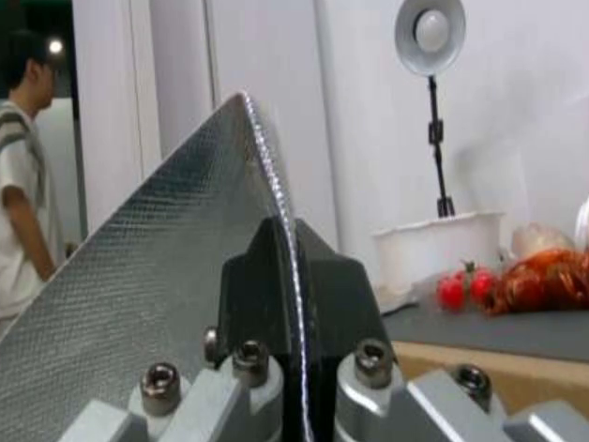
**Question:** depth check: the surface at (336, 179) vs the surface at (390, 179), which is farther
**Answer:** surface at (336, 179)

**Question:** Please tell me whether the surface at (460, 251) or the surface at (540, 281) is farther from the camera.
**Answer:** surface at (460, 251)

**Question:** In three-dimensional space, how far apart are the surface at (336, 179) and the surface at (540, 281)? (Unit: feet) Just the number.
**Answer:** 4

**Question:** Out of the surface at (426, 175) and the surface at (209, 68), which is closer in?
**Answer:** surface at (426, 175)

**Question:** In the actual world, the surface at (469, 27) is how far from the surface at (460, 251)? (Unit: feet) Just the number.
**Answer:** 2

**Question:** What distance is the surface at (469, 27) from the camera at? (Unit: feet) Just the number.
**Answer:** 4

